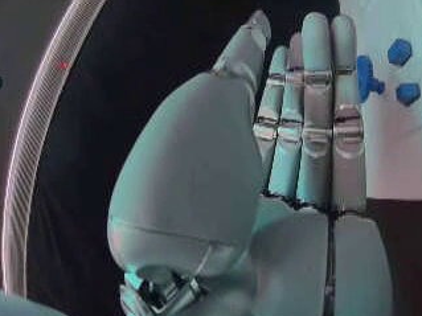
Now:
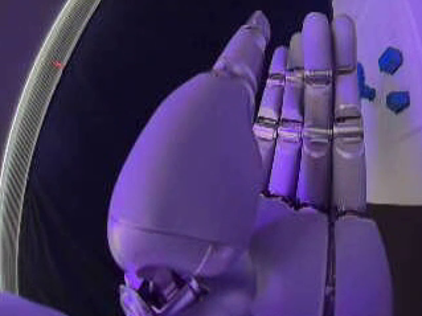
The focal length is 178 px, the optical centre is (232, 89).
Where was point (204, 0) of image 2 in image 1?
out of view
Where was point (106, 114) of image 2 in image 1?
[113, 113]
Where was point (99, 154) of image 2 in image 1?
[106, 152]
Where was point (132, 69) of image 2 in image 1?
[138, 67]
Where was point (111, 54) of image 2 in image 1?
[117, 53]
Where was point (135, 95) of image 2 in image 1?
[141, 93]
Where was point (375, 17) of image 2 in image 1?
[382, 9]
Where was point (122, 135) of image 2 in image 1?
[129, 133]
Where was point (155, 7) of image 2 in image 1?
[160, 5]
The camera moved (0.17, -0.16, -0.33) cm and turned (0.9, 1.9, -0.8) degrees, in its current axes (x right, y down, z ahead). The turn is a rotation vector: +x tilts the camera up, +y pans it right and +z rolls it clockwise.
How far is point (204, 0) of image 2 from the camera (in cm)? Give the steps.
Same point in image 1: out of view, so can't triangulate
Depth by eye ≈ 111.0 cm
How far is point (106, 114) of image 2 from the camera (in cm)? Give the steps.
Same point in image 1: (113, 113)
Lens distortion: too large to triangulate
Depth by eye ≈ 91.5 cm
